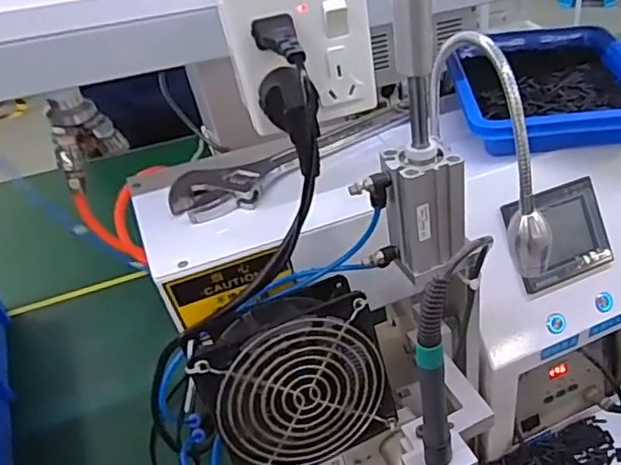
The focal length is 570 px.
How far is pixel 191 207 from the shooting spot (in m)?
0.464

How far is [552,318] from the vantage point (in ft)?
1.447

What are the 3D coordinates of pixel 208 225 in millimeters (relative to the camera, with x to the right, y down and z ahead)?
(-69, -2, 452)

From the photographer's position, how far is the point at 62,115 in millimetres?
543

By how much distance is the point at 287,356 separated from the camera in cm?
37.7

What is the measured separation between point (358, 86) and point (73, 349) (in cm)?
57.5

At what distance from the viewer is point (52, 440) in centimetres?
68.8

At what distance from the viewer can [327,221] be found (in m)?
0.432

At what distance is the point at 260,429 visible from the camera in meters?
0.382

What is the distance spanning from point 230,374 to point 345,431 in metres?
0.100

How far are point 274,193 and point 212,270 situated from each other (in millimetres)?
82

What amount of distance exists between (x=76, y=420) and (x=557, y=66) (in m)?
0.655

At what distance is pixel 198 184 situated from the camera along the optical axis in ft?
1.557

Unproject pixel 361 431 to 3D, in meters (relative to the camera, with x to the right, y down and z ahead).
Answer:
(0.038, 0.149, 0.408)

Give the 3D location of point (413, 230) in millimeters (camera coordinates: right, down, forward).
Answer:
(65, -1, 347)

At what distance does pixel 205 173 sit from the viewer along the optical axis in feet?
1.593

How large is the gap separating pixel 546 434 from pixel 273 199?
0.349m
